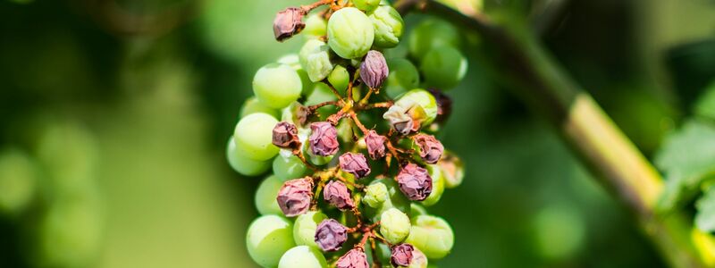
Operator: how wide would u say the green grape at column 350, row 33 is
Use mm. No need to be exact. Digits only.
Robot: 13
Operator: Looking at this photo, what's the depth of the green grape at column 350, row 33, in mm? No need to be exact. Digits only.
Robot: 329
